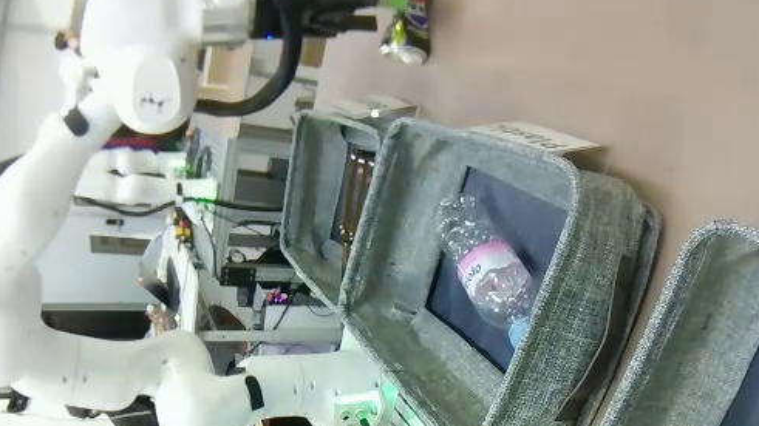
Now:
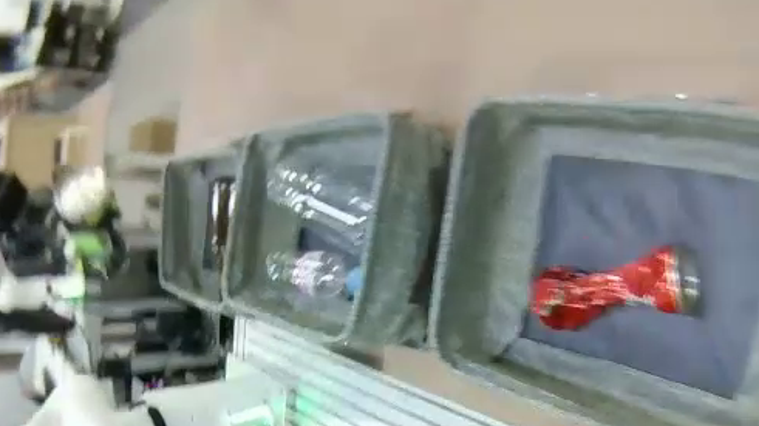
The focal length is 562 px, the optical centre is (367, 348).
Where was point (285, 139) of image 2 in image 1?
[438, 139]
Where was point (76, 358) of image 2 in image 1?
[201, 258]
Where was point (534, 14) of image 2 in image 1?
out of view
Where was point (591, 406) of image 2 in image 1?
out of view
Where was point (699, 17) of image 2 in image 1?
out of view
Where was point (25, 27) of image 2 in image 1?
out of view
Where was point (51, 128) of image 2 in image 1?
hidden
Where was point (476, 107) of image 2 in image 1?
[714, 227]
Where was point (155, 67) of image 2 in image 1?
out of view
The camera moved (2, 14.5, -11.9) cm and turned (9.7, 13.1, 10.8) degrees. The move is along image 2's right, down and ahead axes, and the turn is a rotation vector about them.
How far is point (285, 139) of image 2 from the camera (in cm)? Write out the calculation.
Match in image 1: (438, 139)
Lens distortion: too large to triangulate
Estimated depth ≈ 66.5 cm
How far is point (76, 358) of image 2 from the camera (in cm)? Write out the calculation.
Match in image 1: (201, 258)
Lens distortion: too large to triangulate
Estimated depth ≈ 234.6 cm
